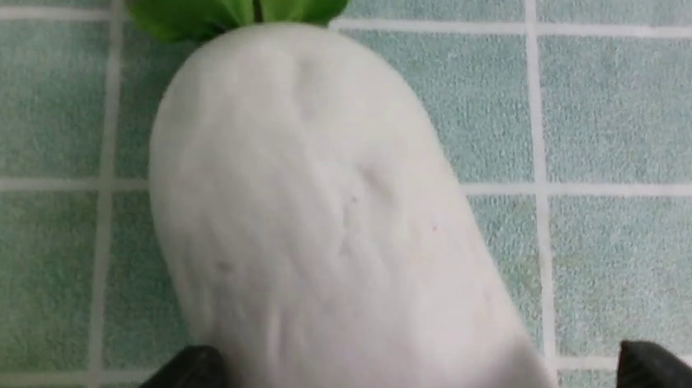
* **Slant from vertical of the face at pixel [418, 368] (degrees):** 79
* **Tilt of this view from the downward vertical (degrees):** 13
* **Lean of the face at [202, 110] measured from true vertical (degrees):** 65
